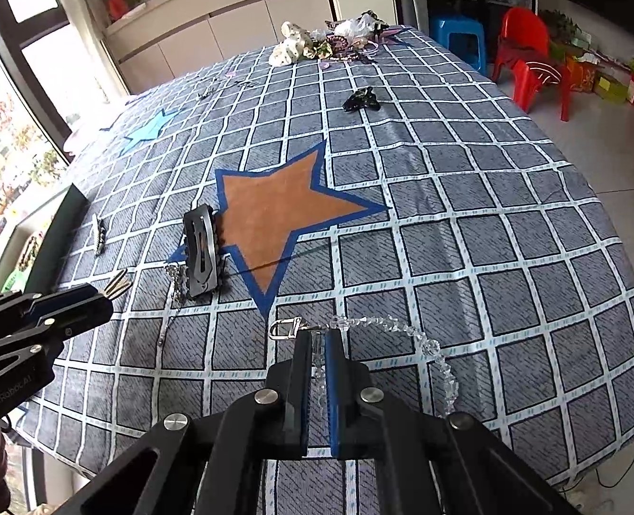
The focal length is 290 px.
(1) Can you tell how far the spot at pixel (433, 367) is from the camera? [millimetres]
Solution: About 131 mm.
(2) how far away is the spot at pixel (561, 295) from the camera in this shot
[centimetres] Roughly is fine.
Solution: Maybe 13 cm.
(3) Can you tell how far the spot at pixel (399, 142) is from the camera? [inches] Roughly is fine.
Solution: I'd estimate 9 in.
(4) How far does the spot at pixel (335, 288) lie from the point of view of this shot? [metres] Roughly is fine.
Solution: Its depth is about 0.17 m.
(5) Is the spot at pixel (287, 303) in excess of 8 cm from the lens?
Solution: yes
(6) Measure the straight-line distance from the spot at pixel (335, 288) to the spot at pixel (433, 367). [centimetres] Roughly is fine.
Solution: Somewhere around 7 cm.
